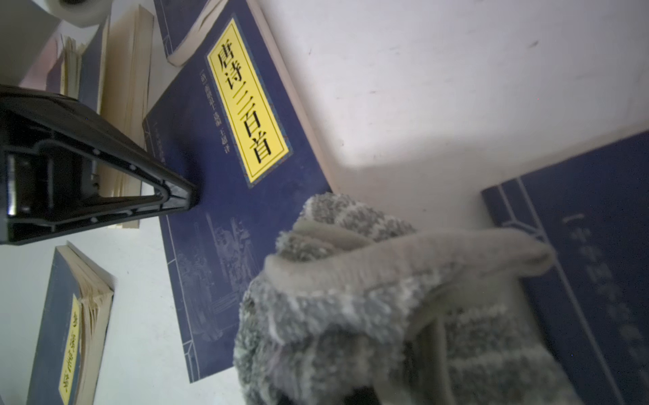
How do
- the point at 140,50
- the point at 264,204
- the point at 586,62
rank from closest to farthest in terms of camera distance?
the point at 586,62, the point at 264,204, the point at 140,50

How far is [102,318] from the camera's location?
205mm

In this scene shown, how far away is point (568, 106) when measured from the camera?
77 mm

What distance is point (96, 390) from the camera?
0.21 meters

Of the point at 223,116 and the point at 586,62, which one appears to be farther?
the point at 223,116

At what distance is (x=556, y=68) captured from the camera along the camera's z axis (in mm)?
79

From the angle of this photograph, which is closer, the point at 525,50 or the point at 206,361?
the point at 525,50

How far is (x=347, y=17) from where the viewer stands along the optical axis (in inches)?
4.49

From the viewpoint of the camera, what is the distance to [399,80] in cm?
10.1

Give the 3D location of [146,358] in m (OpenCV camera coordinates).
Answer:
(-0.137, 0.113, 0.177)

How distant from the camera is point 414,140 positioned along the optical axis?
97mm

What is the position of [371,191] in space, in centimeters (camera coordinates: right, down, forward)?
(2.2, -0.5, 10.3)

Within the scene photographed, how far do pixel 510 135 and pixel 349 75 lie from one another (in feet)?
0.24

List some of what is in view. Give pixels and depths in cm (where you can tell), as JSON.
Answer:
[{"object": "bunched grey fluffy cloth", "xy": [351, 297]}, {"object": "yellow title label", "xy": [254, 124], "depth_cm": 13.0}]

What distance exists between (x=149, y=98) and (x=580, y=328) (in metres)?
0.29

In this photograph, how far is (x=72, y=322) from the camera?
0.712 ft

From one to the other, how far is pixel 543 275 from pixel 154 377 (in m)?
0.24

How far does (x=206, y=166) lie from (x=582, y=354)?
0.603 ft
